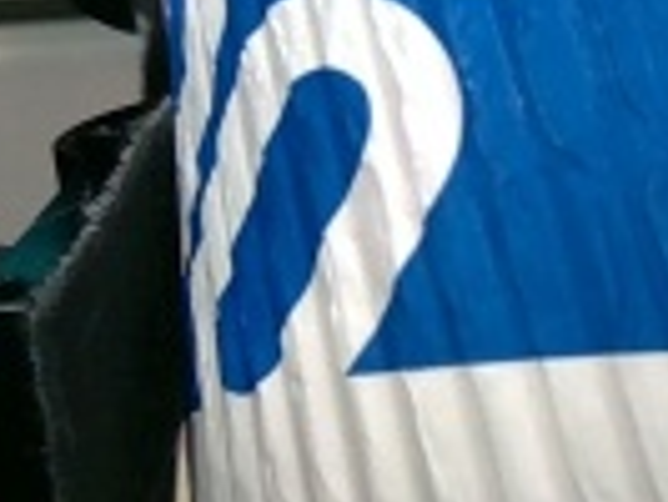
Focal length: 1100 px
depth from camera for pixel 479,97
7.6 cm.
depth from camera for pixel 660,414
7.4 cm.
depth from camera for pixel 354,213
7.9 cm.
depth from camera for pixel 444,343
7.7 cm.
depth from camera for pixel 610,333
7.4 cm.
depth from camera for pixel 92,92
146.8 cm.
